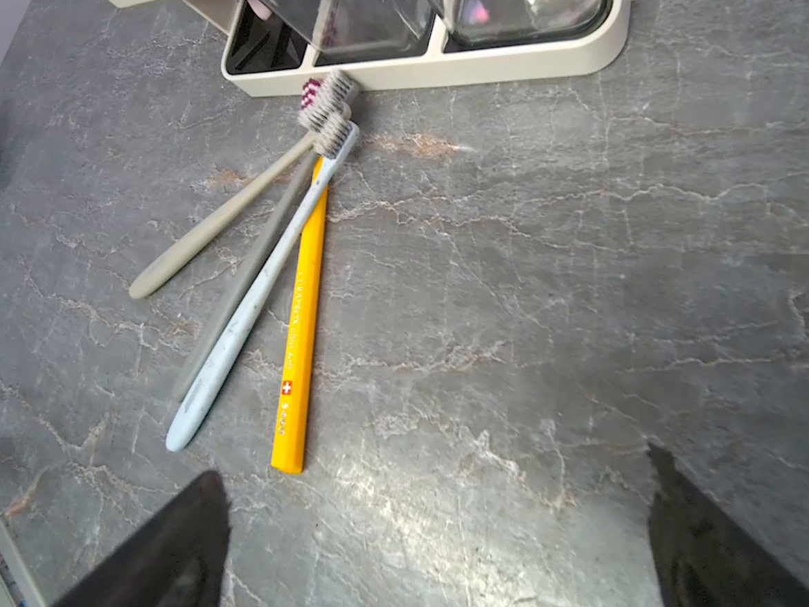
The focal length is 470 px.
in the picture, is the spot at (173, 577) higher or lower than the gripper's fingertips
Lower.

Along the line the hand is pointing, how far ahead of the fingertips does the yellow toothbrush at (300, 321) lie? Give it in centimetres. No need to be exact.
Approx. 12cm.

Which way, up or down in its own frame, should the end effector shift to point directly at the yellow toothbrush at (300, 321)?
Down.

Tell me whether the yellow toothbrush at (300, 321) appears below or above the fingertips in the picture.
Above.

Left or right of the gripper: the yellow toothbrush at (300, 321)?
Left.

